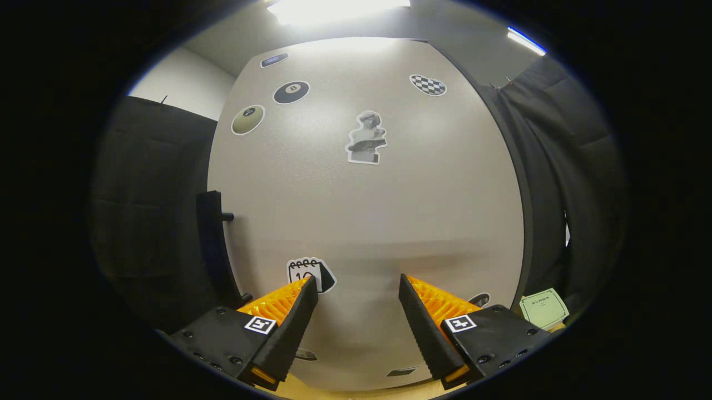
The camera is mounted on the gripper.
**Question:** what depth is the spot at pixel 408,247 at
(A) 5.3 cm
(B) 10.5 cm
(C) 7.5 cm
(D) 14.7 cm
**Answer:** (D)

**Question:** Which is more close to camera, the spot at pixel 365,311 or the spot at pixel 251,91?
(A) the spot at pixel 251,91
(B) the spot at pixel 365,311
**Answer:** (B)

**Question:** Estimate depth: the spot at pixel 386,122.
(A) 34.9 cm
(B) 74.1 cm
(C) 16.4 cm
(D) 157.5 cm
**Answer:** (C)

